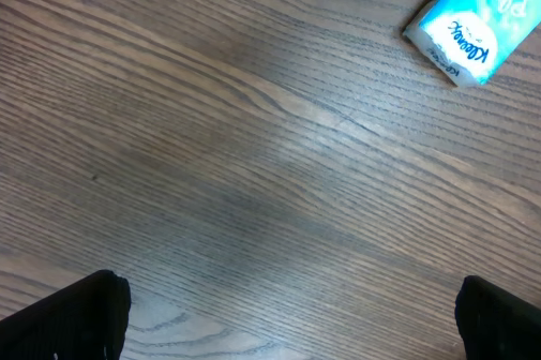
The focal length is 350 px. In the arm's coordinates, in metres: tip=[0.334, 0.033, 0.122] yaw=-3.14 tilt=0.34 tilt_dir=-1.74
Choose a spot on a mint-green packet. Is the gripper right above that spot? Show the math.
Mint-green packet: at (470, 28)
Going straight down, the gripper lands at: (275, 196)
Gap right in the picture ≈ 0.105 m
Gap up in the picture ≈ 0.099 m
Picture right, in the arm's axes = (cos(yaw), sin(yaw)) = (cos(-3.14), sin(-3.14)) = (-1.000, -0.002)
Picture up, in the arm's axes = (-sin(yaw), cos(yaw)) = (0.002, -1.000)
Move = gap right × picture right + gap up × picture up = 0.105 × (-1.000, -0.002) + 0.099 × (0.002, -1.000) = (-0.105, -0.099) m
Goal = tip + move = (0.334, 0.033) + (-0.105, -0.099) = (0.229, -0.066) m
Length of the move = √((-0.105)² + (-0.099)²) = 0.144 m
Lined up (within 0.02 m)? 0.144 ≥ 0.02, so no
